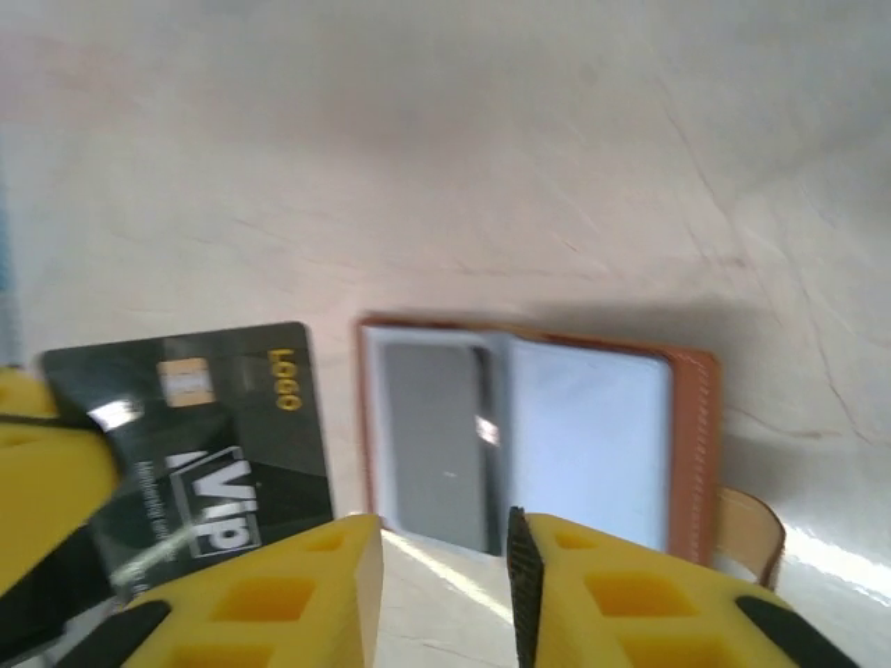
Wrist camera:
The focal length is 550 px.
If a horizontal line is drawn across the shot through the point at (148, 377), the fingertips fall below it.
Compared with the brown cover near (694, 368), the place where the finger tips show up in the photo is lower.
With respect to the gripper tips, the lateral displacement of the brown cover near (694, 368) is 0.072 meters to the right.
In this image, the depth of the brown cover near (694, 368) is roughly 0.159 meters.
